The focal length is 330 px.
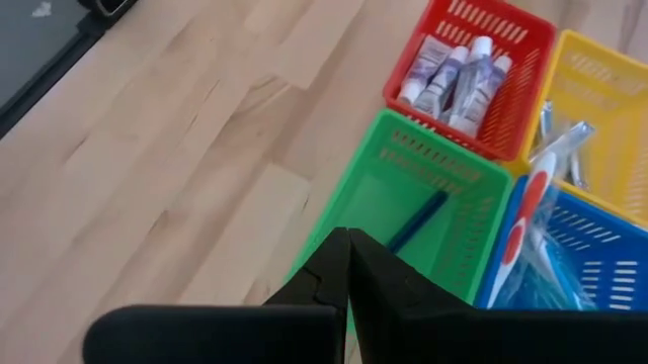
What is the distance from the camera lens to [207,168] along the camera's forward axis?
0.909 feet

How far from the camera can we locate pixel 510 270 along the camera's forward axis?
0.771 ft

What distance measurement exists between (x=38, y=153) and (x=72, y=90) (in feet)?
0.202

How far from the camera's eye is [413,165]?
0.277 m

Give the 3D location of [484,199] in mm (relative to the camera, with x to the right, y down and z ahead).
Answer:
(126, 11, 252)

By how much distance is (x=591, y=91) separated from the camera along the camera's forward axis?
0.319 metres

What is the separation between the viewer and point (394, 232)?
0.897 feet

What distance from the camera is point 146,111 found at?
11.29 inches

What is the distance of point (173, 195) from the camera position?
0.267 m

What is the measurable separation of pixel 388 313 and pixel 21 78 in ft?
1.213

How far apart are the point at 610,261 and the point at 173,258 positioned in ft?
1.123

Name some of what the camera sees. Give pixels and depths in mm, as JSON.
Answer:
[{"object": "toothbrushes", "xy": [535, 243], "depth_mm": 238}]

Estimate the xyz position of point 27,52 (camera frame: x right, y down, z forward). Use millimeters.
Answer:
(-261, -119, 290)

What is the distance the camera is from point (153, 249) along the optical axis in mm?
253

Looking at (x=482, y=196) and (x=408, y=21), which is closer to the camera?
(x=482, y=196)

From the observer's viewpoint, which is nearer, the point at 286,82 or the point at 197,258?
the point at 197,258

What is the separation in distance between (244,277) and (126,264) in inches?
3.53

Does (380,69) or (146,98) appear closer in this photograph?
(146,98)
